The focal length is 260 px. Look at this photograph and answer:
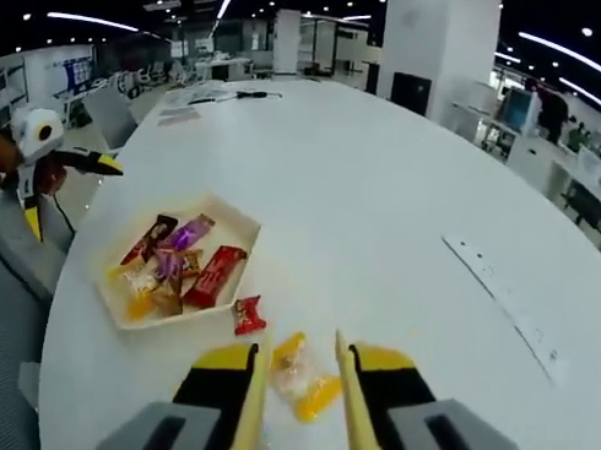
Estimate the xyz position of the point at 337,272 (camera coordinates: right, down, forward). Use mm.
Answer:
(44, 56, 298)

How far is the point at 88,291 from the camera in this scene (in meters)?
0.24

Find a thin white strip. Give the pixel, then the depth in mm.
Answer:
(507,305), 253 mm

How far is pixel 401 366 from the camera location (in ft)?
0.27

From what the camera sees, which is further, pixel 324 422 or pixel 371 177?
pixel 371 177

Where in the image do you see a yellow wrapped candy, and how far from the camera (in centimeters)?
(301, 380), 18.5 centimeters

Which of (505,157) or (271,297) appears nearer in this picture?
(271,297)

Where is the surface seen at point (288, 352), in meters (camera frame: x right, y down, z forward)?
(-0.011, 0.111, 0.205)

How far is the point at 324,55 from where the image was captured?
214.98 inches

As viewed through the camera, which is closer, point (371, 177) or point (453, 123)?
point (371, 177)

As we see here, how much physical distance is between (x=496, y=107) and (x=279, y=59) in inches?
203.49

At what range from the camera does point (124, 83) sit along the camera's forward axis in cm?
435.1

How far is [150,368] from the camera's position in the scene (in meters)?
0.18

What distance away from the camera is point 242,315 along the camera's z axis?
0.23 meters

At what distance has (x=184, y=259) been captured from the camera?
275 mm

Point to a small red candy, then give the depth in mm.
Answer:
[247,315], 233 mm

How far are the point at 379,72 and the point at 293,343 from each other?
11.395 ft

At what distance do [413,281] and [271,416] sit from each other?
223 millimetres

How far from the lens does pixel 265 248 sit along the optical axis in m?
0.32

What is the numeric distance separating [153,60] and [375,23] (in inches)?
205.25
